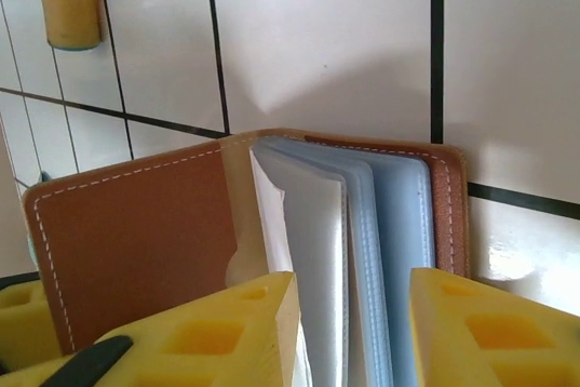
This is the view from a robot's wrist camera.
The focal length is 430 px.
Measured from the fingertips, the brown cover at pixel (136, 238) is 3.0 in away.
